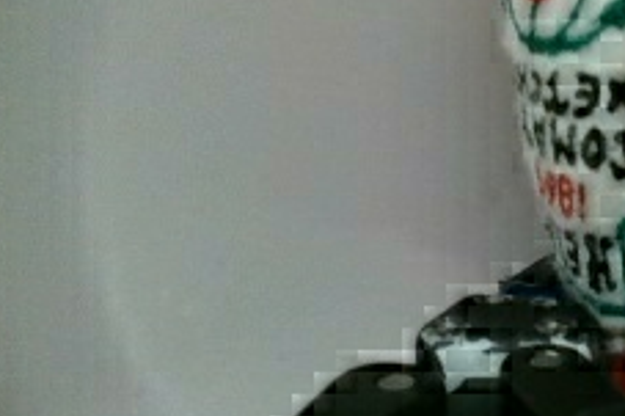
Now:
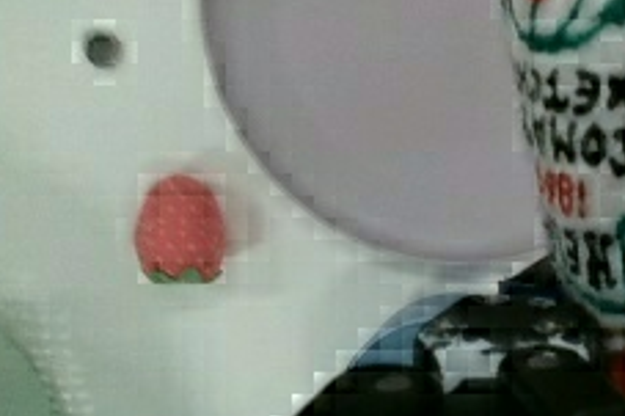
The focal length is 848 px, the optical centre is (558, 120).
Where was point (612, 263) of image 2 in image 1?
moved
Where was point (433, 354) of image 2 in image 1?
on the gripper
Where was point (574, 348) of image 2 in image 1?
on the gripper
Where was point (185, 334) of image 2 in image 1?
out of view
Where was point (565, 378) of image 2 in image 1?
on the gripper
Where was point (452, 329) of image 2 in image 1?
on the gripper
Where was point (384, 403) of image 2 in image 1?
on the gripper
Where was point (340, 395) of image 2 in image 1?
on the gripper
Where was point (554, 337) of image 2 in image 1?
on the gripper
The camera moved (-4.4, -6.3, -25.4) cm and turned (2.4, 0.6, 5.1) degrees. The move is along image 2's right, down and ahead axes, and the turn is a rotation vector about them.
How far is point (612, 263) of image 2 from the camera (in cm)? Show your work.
In image 1: it moved, so can't triangulate
Depth ~ 11.8 cm
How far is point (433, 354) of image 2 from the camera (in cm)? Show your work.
In image 1: it moves with the camera, so can't triangulate
Depth ~ 11.3 cm
